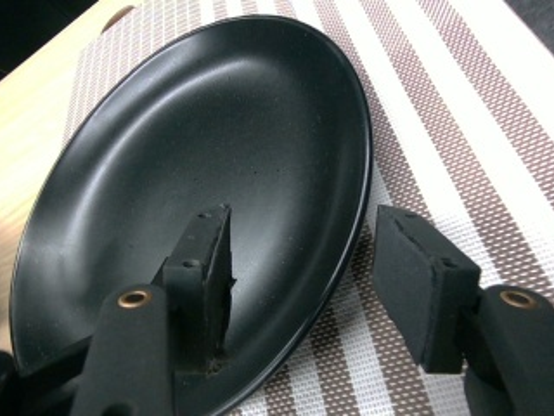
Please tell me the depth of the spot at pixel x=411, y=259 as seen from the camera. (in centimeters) 8.1
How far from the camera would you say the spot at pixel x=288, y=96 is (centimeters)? 18.6
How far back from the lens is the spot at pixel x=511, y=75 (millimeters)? 146
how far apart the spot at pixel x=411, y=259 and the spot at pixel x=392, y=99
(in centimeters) 10.7
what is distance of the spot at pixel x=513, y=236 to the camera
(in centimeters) 12.3
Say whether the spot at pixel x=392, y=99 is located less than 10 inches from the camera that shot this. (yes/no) Yes
